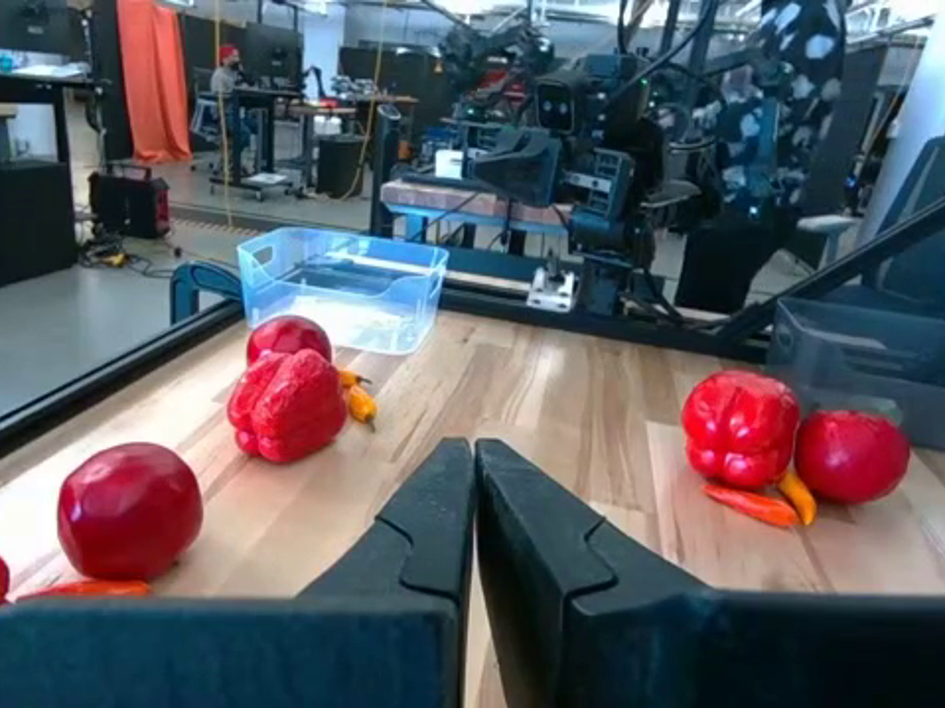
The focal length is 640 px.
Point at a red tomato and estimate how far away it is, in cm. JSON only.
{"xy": [131, 501], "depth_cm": 29.6}
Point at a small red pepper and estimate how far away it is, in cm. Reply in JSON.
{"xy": [285, 411], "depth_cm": 41.1}
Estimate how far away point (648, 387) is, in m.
0.608
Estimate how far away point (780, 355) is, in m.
0.611
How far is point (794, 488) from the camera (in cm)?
43.2
